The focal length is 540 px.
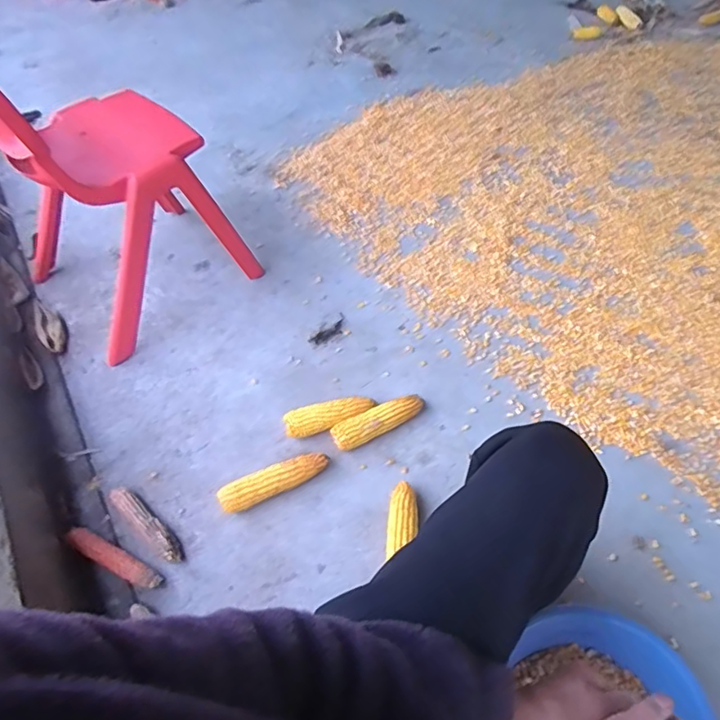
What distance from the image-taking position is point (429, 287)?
137.9 cm

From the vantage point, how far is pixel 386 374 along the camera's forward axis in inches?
47.88

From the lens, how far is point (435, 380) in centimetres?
119.3

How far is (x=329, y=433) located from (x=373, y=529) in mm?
218

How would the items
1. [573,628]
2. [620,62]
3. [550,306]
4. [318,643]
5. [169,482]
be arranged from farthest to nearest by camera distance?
[620,62]
[550,306]
[169,482]
[573,628]
[318,643]

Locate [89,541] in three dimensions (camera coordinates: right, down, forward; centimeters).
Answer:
(-47.7, 32.7, 101.9)

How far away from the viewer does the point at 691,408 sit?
3.490 feet

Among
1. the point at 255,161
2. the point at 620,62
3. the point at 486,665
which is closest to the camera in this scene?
the point at 486,665

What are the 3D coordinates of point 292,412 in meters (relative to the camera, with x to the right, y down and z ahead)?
(-0.131, 0.108, 1.118)

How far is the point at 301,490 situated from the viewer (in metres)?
1.04

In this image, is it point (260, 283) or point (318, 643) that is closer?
point (318, 643)

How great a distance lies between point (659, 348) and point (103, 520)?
1206mm

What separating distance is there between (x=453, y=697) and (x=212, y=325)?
1125 millimetres

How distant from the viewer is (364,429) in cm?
106.9

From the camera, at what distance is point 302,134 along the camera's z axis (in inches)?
79.79

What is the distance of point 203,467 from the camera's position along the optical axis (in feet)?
3.67

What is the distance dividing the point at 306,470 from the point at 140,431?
0.39 meters

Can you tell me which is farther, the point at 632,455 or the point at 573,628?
the point at 632,455

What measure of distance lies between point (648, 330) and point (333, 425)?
2.509ft

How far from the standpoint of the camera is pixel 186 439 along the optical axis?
116.4 centimetres

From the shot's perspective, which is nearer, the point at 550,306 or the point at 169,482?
the point at 169,482

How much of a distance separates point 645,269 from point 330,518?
3.332ft

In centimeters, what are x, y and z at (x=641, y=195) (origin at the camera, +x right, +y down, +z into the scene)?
(83.8, -48.9, 156.0)
